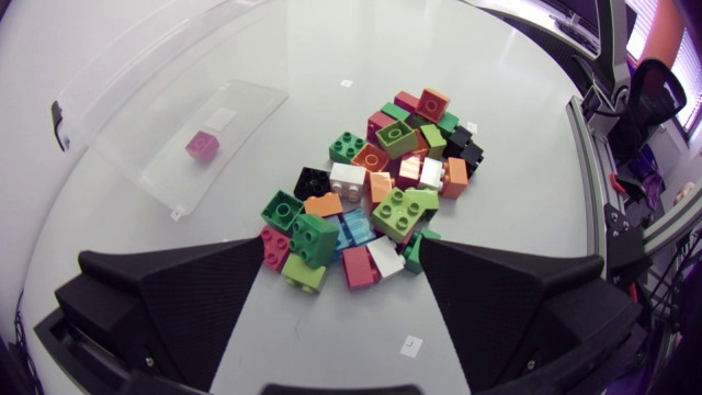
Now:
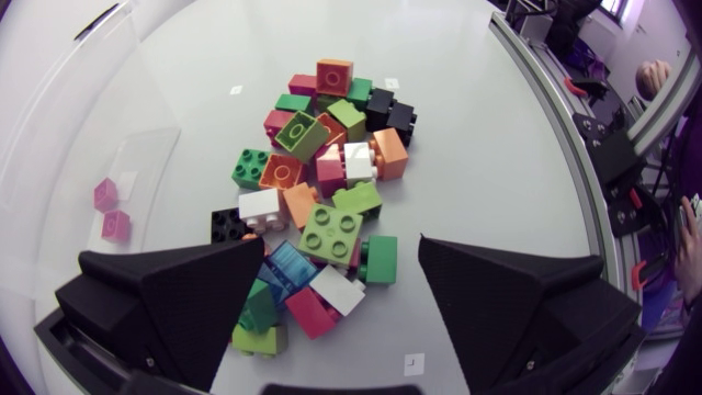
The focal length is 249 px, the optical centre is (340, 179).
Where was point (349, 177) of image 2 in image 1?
[421, 181]
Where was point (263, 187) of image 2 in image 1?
[354, 164]
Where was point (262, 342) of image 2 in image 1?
[309, 275]
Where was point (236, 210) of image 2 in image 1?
[326, 172]
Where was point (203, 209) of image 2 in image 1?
[292, 163]
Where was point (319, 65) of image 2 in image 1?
[425, 91]
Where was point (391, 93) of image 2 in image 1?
[470, 134]
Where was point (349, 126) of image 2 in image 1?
[432, 146]
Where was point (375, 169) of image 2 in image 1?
[441, 183]
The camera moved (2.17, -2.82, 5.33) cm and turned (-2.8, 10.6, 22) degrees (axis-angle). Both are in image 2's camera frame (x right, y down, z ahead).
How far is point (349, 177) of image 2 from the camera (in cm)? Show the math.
Same point in image 1: (421, 181)
Lens distortion: small
With the camera's turn undone = (421, 181) rotated by (2.8, -10.6, -22) degrees = (367, 148)
Shift in y = 148 - 177 = -29 px
Pixels from centre = 148 - 179 = -31 px
Depth = (focal length * move down - pixels from centre * move ahead) / shift = (249 * (-2.82) - (-31) * 5.33) / (-29) = (-702.18 - (-165.23)) / (-29) = -536.95 / (-29) = 18.5 cm
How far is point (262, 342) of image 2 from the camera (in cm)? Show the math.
Same point in image 1: (309, 275)
Lens distortion: too large to triangulate
Depth by eye ~ 12.9 cm
